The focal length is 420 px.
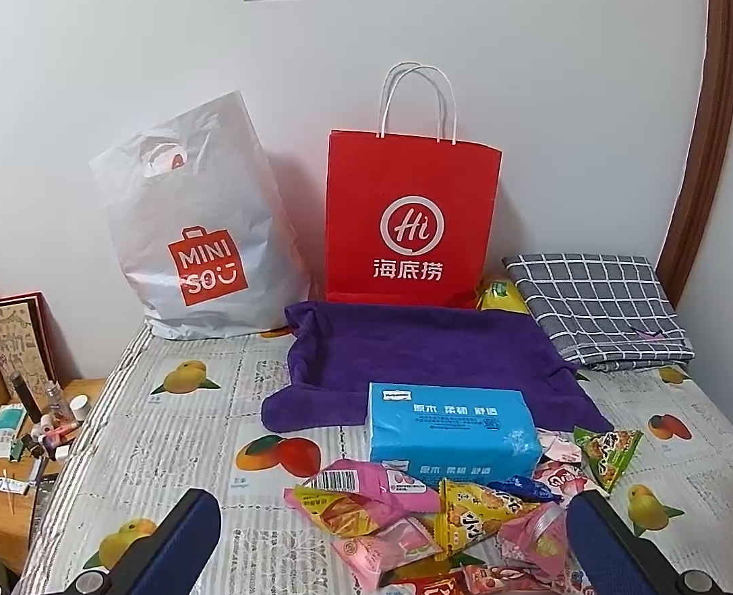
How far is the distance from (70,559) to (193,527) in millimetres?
300

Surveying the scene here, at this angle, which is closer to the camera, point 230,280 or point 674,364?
point 230,280

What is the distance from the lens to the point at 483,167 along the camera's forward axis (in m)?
0.519

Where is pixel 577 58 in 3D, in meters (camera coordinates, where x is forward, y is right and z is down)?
(0.538, 0.328, -0.413)

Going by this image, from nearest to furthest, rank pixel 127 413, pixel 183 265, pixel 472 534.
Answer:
pixel 472 534 < pixel 127 413 < pixel 183 265

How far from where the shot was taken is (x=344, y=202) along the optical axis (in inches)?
20.72

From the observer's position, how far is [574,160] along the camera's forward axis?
24.56 inches

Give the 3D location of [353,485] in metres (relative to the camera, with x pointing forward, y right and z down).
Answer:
(0.265, -0.010, 0.128)

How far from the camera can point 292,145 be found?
0.584m

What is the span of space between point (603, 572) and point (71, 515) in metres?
0.407

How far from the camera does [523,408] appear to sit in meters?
0.362

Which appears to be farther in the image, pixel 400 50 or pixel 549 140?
pixel 549 140

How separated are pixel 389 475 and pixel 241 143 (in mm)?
386

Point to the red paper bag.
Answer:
[413, 217]

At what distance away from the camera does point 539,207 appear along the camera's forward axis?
662 millimetres

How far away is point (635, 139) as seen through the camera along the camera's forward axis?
0.607 meters

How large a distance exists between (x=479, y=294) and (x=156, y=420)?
0.495 meters

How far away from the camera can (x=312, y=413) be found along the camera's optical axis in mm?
402
